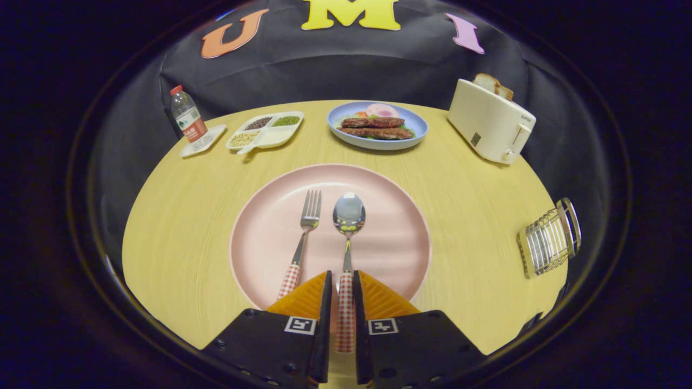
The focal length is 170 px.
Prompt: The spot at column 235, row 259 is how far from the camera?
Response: Approx. 13.6 centimeters.

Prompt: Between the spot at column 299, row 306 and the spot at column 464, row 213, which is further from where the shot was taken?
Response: The spot at column 464, row 213.

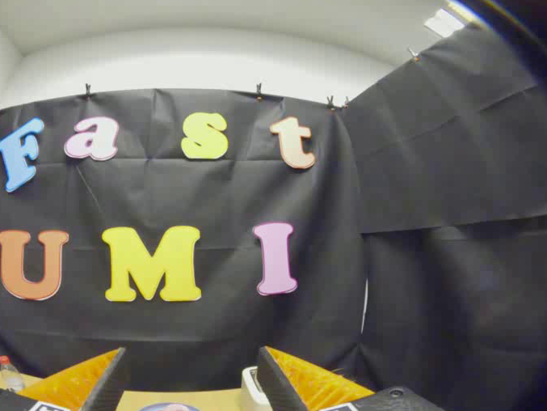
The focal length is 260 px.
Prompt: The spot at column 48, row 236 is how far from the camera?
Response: Approx. 68.2 centimeters.

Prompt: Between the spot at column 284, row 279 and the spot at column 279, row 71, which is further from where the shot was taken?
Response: The spot at column 279, row 71.

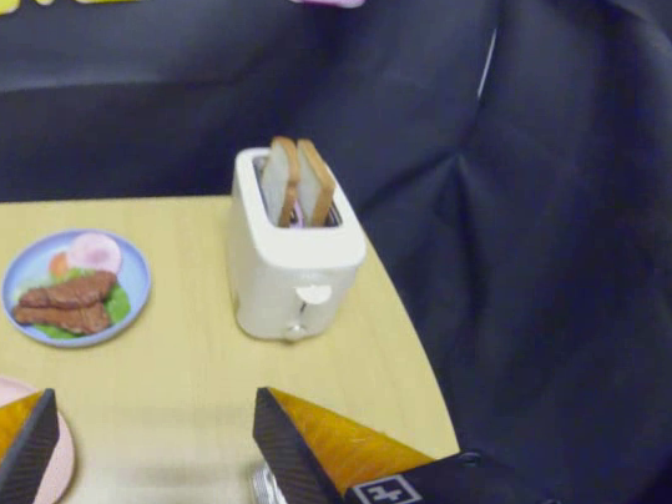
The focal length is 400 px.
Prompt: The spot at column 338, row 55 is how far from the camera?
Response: Approx. 69.8 centimeters.

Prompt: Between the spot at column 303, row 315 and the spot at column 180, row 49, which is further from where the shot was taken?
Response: The spot at column 180, row 49.

